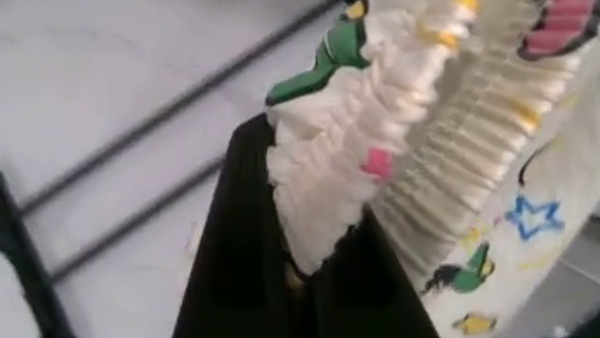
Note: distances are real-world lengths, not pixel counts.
From the spot at x=110, y=18 to the spot at x=519, y=328 it is 91.7 cm.
Measured from the camera, the farther of the spot at x=28, y=16 and the spot at x=519, y=328 is the spot at x=28, y=16.
Along the camera's viewing axis, the spot at x=75, y=123 is 97.3 cm out.
